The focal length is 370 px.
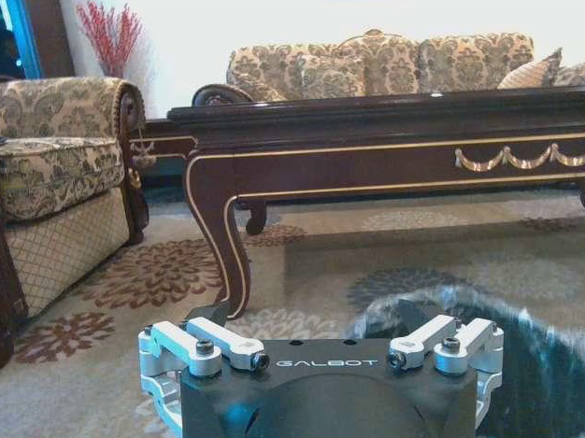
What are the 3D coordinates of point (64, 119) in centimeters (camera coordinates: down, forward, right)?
(-36.5, 134.7, -83.0)

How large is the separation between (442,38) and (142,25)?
209.5cm

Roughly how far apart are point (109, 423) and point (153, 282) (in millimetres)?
589

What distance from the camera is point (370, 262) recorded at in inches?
48.19

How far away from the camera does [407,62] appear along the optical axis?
247.7cm

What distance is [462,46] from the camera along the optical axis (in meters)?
2.435

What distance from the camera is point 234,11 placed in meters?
2.631

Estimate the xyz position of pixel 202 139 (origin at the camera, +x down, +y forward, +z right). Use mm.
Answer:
(-173, 808, -197)

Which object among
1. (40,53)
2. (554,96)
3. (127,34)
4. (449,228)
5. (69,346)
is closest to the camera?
(554,96)

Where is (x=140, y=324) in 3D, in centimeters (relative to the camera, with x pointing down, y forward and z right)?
(26.7, 92.8, -38.4)

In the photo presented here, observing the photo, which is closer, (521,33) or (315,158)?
(315,158)

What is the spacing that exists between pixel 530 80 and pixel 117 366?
8.172 feet

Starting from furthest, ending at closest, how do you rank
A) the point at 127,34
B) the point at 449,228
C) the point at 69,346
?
the point at 127,34
the point at 449,228
the point at 69,346

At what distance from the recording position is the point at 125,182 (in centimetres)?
145.2

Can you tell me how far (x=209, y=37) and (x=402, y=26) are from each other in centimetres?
140.3

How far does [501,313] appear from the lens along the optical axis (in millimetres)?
407

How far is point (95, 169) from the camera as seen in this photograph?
1.111 m

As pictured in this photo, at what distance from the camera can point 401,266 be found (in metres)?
1.183

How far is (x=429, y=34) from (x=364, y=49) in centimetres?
61.8

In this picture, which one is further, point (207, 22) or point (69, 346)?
point (207, 22)

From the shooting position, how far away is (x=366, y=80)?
2461 millimetres

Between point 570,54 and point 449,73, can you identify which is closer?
point 449,73

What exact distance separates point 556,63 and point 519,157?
1748 mm
